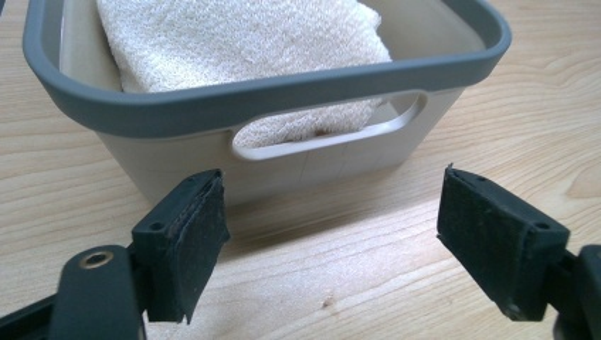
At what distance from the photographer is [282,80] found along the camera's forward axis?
10.0cm

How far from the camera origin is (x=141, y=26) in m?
0.16

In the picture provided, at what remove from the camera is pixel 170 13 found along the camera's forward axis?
156mm

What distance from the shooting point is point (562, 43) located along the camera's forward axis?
340 millimetres

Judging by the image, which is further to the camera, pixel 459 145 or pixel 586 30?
pixel 586 30

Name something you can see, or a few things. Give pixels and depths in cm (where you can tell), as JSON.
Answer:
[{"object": "basket", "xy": [284, 91], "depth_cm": 10.1}, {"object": "towel", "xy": [241, 36]}]

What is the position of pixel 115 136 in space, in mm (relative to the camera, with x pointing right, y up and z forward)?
(-61, 11, 101)

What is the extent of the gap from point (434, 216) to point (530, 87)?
193 millimetres

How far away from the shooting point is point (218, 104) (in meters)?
0.10

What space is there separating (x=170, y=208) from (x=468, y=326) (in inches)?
6.10

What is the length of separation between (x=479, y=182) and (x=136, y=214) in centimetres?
15.8

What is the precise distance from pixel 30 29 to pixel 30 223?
0.10m

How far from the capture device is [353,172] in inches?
7.24

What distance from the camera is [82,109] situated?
0.301 ft

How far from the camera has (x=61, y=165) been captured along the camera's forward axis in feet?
0.57

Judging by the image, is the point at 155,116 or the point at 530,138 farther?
the point at 530,138

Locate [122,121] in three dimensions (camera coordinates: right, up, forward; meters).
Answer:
(-0.054, 0.015, 0.094)

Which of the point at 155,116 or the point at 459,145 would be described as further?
the point at 459,145
